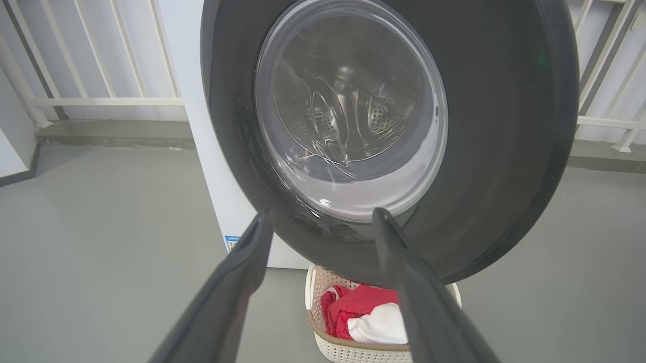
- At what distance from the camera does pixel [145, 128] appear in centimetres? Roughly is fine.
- 133 cm.
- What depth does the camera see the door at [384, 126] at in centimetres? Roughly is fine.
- 47 cm.
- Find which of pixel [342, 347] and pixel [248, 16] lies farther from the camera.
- Pixel [342, 347].
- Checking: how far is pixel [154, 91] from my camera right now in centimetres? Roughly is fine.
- 121 cm.
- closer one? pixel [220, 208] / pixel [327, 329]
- Pixel [327, 329].
